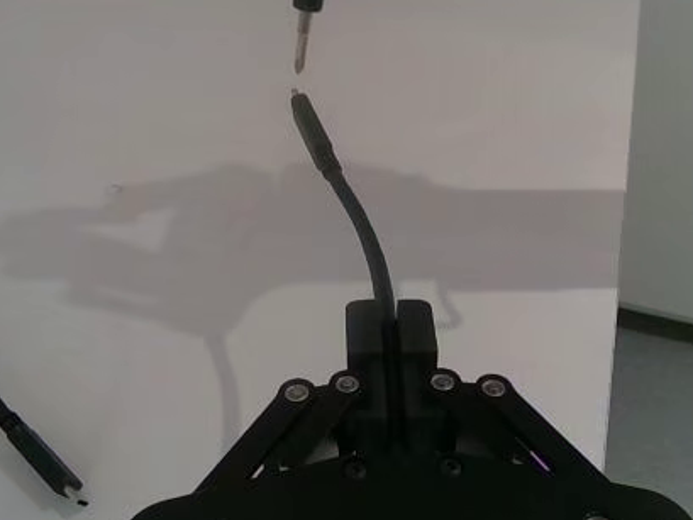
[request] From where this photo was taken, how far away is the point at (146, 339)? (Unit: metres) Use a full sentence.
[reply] In camera coordinates, the point at (146, 339) has a depth of 0.264 metres.
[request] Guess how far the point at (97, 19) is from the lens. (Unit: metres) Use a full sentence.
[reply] From where the picture was taken, the point at (97, 19) is about 0.439 metres away.
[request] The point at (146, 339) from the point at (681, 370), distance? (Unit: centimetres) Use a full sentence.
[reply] From the point at (146, 339) to the point at (681, 370) it is 133.2 centimetres.
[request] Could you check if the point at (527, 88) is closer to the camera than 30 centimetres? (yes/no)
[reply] No.
